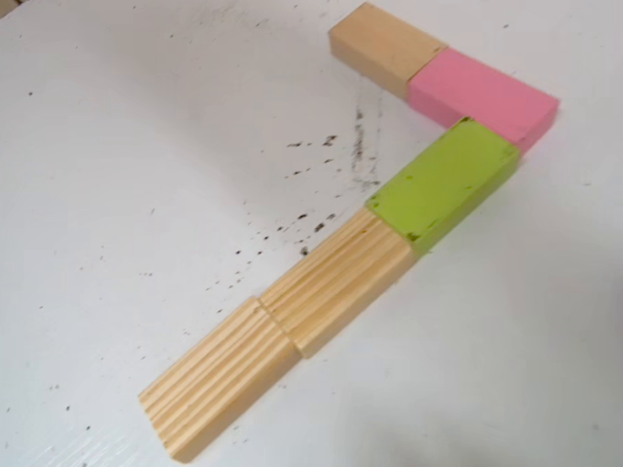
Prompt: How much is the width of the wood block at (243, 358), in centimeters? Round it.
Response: about 3 cm

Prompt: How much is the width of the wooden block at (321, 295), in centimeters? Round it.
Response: about 3 cm

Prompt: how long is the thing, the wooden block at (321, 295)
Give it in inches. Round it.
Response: about 2 in

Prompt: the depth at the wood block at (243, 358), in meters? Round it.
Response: about 0.18 m

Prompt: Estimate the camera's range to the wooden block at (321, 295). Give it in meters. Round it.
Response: about 0.19 m

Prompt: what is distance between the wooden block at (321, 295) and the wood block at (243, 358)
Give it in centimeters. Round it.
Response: about 4 cm

